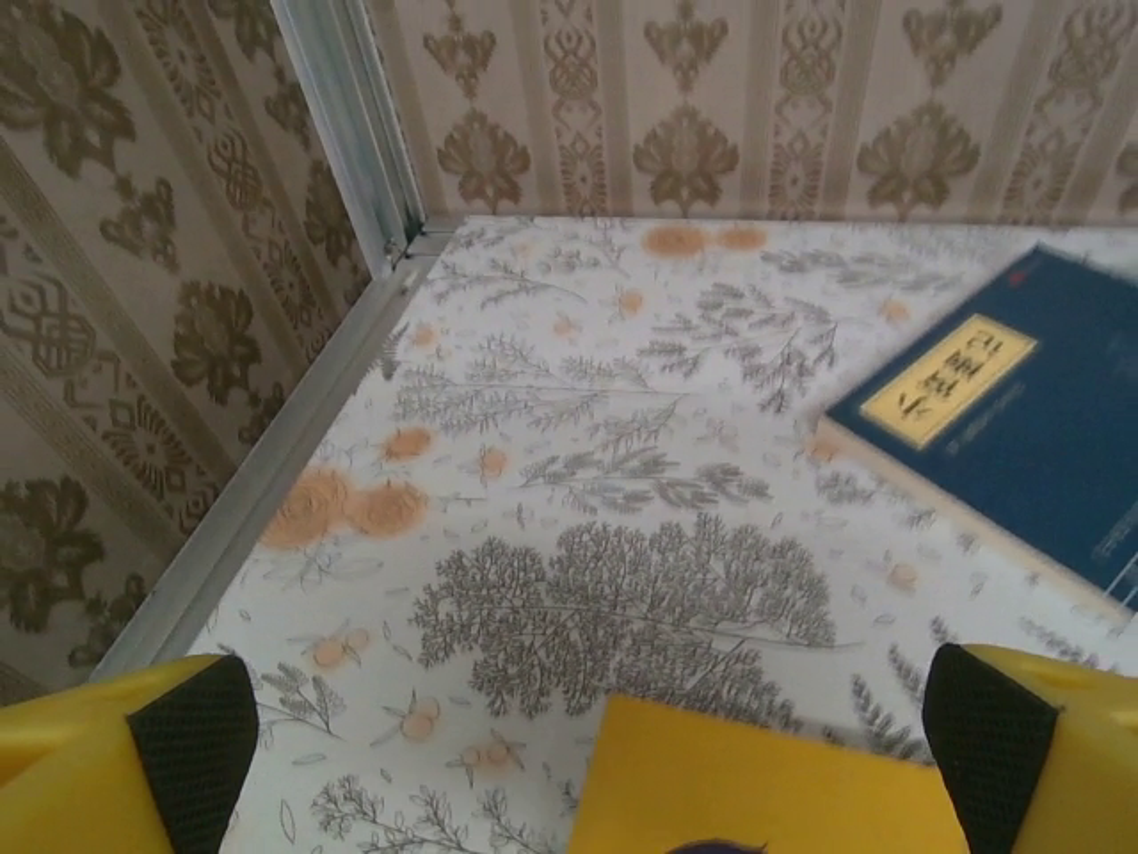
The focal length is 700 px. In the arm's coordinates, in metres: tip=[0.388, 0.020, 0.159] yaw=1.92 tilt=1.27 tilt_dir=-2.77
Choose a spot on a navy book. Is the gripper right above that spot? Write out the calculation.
Navy book: pixel (1014, 410)
Where the gripper would land: below the image
Gap right in the image ~ 0.172 m
Gap up in the image ~ 0.169 m
Image right, in the arm's axes = (cos(yaw), sin(yaw)) = (cos(1.92), sin(1.92)) = (-0.342, 0.940)
Image up, in the arm's axes = (-sin(yaw), cos(yaw)) = (-0.940, -0.342)
Move = gap right * image right + gap up * image up = 0.172 * (-0.342, 0.940) + 0.169 * (-0.940, -0.342) = (-0.218, 0.104) m
New position = tip + move = (0.388, 0.020) + (-0.218, 0.104) = (0.170, 0.124) m
Distance to move = sqrt((-0.218)**2 + 0.104**2) = 0.242 m
Lined up (within 0.02 m)? 0.242 >= 0.02, so no
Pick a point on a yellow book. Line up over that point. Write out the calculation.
Yellow book: pixel (747, 783)
Where the gripper would land: below the image
Gap right in the image ~ 0.035 m
Gap up in the image ~ 0.029 m
Image right, in the arm's axes = (cos(yaw), sin(yaw)) = (cos(1.92), sin(1.92)) = (-0.342, 0.940)
Image up, in the arm's axes = (-sin(yaw), cos(yaw)) = (-0.940, -0.342)
Move = gap right * image right + gap up * image up = 0.035 * (-0.342, 0.940) + 0.029 * (-0.940, -0.342) = (-0.039, 0.023) m
New position = tip + move = (0.388, 0.020) + (-0.039, 0.023) = (0.349, 0.043) m
Distance to move = sqrt((-0.039)**2 + 0.023**2) = 0.045 m
Lined up before moving (within 0.02 m)? 0.045 >= 0.02, so no
